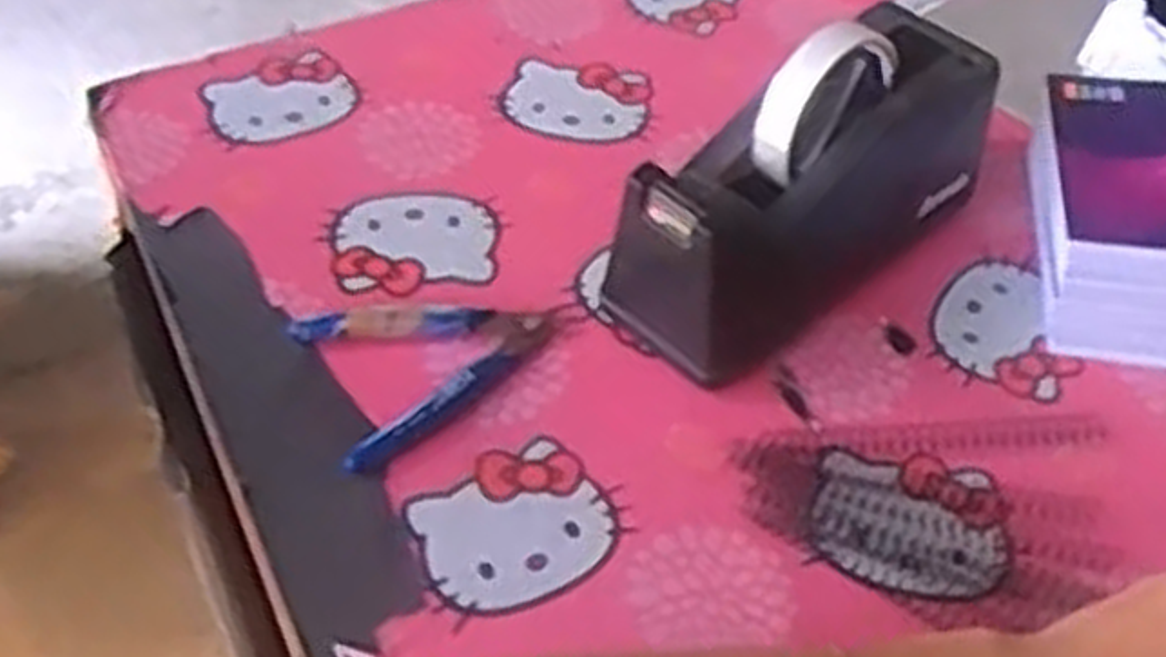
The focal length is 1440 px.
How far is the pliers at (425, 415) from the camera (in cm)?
65.4
